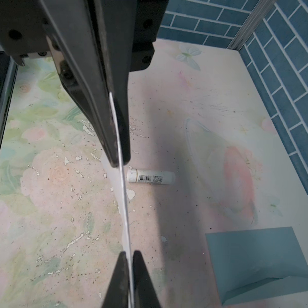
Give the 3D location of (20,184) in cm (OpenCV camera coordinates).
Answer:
(-24.3, 5.2, 28.0)

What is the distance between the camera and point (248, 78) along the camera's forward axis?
0.65 metres

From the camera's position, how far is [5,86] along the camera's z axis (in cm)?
34.9

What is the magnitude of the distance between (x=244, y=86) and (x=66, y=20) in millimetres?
660

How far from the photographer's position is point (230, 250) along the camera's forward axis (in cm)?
36.5

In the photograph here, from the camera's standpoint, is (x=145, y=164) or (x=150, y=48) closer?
(x=150, y=48)

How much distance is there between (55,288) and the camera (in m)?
0.24

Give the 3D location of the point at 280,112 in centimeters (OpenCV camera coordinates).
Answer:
(38.0, -11.7, 60.3)

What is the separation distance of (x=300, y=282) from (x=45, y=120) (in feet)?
2.00

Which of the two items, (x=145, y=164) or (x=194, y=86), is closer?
(x=145, y=164)

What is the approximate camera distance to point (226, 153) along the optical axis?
474 millimetres

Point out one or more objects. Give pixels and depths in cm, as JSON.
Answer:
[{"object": "envelope", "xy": [256, 261], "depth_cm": 37.4}]

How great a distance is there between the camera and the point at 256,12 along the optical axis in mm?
655

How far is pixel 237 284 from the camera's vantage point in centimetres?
34.1

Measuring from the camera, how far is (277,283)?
36.9 cm

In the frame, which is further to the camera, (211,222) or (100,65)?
(211,222)

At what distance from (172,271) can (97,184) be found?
0.20 meters

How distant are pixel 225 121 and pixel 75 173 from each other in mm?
422
